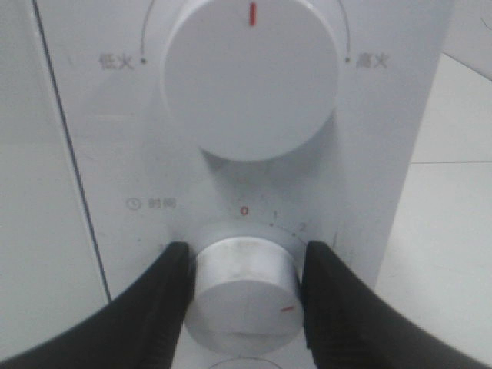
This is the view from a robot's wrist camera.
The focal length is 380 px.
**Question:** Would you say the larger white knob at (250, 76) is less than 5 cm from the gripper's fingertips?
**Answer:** No

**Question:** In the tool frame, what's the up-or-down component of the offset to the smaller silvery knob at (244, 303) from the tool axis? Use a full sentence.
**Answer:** In the gripper's frame, the smaller silvery knob at (244, 303) sits relative to its pointing line, up or down, at 0.3 cm down.

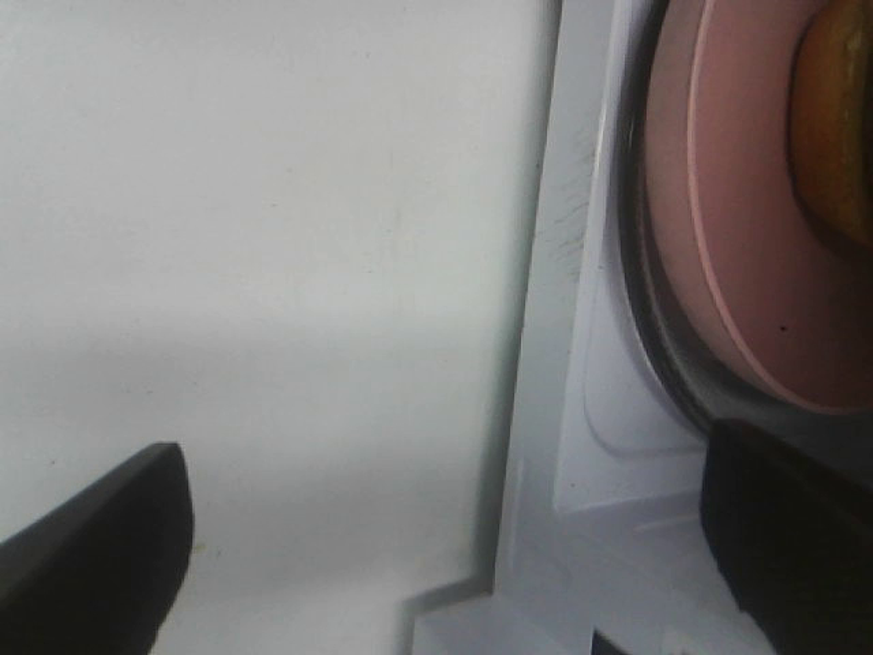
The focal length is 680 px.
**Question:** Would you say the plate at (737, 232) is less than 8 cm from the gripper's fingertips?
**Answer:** No

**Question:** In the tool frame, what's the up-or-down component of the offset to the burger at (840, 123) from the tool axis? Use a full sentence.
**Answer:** In the gripper's frame, the burger at (840, 123) sits relative to its pointing line, up or down, at 4.4 cm up.

